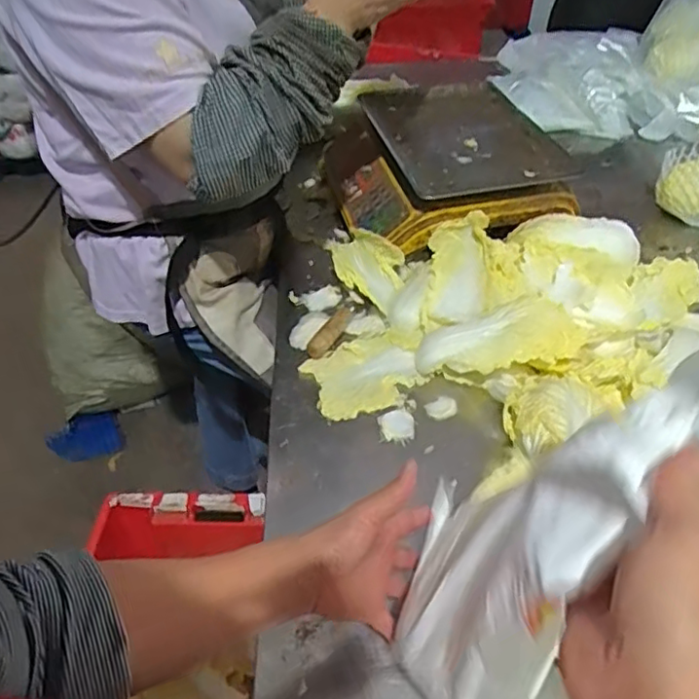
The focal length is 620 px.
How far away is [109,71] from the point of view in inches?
24.29

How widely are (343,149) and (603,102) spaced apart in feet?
1.764

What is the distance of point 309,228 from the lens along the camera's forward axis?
3.322ft

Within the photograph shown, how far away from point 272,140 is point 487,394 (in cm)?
36.8

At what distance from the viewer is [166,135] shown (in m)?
0.616

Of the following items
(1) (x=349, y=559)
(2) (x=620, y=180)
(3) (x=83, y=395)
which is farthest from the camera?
(3) (x=83, y=395)

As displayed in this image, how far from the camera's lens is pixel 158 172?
27.19 inches

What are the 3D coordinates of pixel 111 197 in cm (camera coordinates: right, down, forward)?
(-29.7, -19.0, 77.7)

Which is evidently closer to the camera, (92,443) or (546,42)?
(546,42)

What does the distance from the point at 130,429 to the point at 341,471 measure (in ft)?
4.123

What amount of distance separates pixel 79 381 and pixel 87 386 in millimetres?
92

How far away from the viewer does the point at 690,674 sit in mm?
178

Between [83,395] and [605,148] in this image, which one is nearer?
[605,148]

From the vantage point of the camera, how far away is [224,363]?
0.912 m

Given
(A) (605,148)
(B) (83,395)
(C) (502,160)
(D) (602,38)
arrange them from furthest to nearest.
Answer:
(B) (83,395)
(D) (602,38)
(A) (605,148)
(C) (502,160)

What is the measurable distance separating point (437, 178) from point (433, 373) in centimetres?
32.2

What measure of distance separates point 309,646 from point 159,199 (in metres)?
0.522

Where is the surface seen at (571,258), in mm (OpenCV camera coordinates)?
(299, -122, 838)

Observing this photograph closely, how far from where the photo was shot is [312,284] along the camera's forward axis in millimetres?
900

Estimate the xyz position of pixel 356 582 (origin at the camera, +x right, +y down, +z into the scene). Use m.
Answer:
(0.005, 0.170, 0.453)

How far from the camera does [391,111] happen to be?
103.4 centimetres

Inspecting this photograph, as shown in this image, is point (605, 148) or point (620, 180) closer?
point (620, 180)

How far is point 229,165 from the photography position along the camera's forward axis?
2.023 ft
